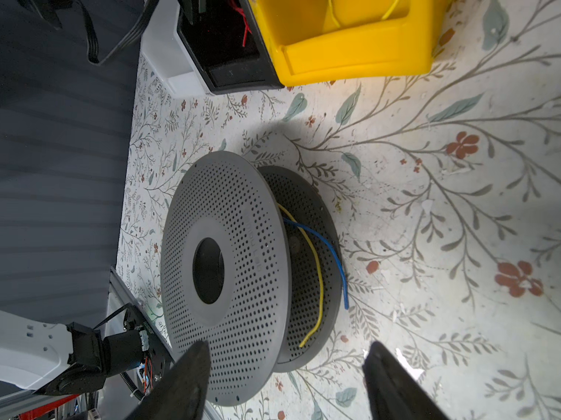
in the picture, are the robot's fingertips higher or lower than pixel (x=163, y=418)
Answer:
higher
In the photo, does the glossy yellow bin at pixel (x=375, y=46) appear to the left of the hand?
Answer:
no
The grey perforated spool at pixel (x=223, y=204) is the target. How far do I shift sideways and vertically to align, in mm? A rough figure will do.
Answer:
51mm to the left, 2mm up
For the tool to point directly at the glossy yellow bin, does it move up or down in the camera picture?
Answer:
up
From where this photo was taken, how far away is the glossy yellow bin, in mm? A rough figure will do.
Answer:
152mm
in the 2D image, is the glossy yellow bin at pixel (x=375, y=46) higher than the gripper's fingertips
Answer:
yes
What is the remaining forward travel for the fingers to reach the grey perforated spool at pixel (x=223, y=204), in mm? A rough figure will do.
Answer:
127mm
